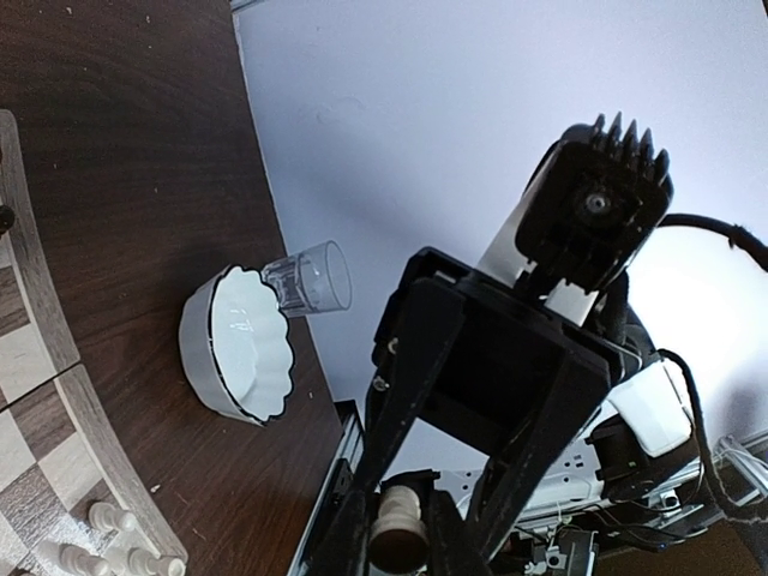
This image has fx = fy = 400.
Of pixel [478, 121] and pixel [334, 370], pixel [478, 121] is higher.
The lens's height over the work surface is 22.0 centimetres.
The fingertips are 19.5 centimetres off the work surface.
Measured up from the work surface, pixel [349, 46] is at 15.1 centimetres.
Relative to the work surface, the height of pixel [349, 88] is 13.5 centimetres.
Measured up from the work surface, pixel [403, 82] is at 21.4 centimetres.
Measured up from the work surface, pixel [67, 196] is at 0.0 centimetres.
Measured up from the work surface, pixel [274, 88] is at 2.3 centimetres.
